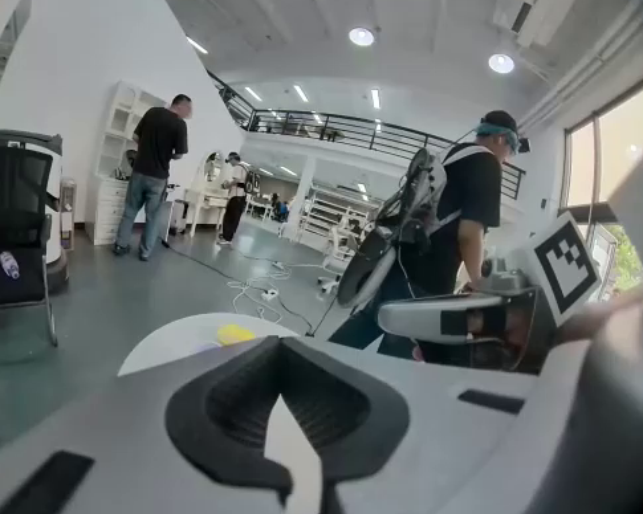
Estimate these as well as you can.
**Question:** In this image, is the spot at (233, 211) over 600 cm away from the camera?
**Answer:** Nope

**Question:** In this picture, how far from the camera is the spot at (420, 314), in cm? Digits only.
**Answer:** 15.6

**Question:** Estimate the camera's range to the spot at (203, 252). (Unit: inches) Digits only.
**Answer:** 95.9

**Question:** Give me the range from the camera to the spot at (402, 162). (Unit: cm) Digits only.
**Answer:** 438.9

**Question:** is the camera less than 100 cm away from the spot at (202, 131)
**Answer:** Nope

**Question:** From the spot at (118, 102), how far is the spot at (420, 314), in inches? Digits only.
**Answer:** 116.4

